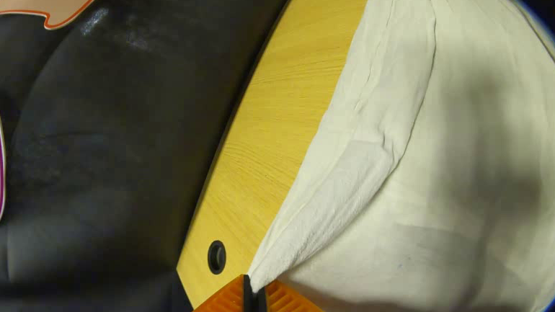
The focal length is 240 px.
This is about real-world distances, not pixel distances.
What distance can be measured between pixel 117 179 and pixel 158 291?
26.1cm

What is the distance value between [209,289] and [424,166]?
32.2 cm

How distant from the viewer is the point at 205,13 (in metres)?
0.30

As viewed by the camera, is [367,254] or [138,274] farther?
[138,274]

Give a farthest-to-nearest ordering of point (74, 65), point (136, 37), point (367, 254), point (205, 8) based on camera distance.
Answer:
point (205, 8), point (136, 37), point (74, 65), point (367, 254)

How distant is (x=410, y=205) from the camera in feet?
0.38

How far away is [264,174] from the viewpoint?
10.56 inches

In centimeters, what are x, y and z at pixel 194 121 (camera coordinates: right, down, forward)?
(-12.4, -6.2, 33.0)

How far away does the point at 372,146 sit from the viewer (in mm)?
138

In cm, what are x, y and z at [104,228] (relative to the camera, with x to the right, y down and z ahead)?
(-25.3, 11.5, 25.4)

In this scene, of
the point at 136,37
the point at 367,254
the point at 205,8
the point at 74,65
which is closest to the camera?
the point at 367,254

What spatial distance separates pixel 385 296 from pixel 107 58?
1.306 ft

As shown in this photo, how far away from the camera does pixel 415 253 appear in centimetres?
10.3

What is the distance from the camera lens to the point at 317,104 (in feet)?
0.79

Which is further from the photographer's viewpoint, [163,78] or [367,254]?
[163,78]

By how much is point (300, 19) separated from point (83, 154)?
40.7 cm

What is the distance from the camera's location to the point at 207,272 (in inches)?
11.42

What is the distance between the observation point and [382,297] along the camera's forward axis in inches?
4.02

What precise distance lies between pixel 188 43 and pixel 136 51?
0.266 feet

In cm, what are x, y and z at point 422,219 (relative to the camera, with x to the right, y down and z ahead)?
(8.4, 3.8, 10.9)

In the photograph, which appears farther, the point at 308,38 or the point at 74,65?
the point at 308,38

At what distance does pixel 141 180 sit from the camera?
0.29 metres

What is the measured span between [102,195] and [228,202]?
0.18 meters
